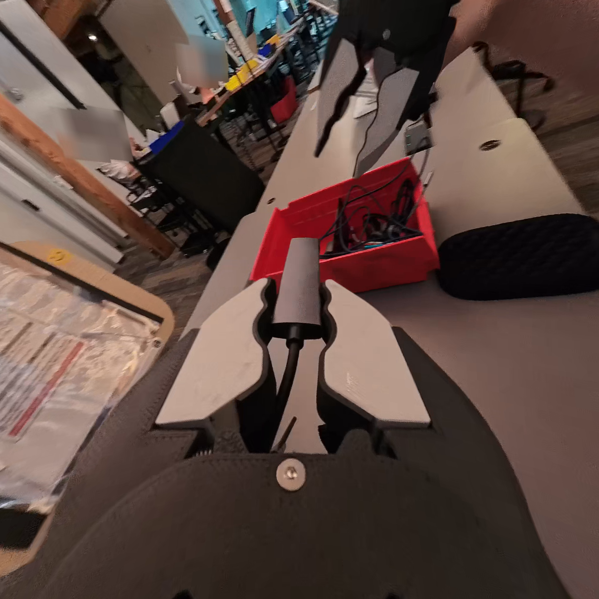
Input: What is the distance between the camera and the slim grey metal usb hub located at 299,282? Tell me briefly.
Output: Somewhere near 12.7 cm.
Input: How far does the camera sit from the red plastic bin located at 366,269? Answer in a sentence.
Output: The red plastic bin located at 366,269 sits about 38.3 cm away.
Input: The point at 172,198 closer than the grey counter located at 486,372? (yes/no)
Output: No.
